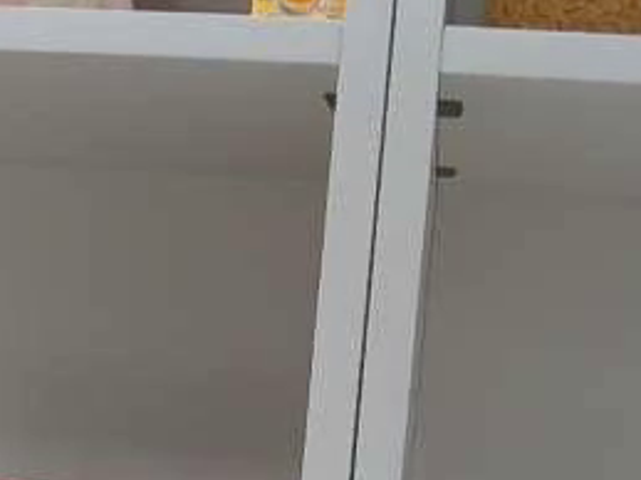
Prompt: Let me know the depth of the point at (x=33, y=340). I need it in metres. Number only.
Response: 0.631

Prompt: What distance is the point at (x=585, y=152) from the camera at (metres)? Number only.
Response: 0.480

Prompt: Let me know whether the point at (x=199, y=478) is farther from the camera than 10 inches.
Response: Yes

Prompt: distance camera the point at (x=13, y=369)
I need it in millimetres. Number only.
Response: 630

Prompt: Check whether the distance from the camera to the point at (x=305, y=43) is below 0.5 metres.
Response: Yes

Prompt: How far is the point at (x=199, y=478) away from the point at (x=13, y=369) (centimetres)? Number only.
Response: 14.4

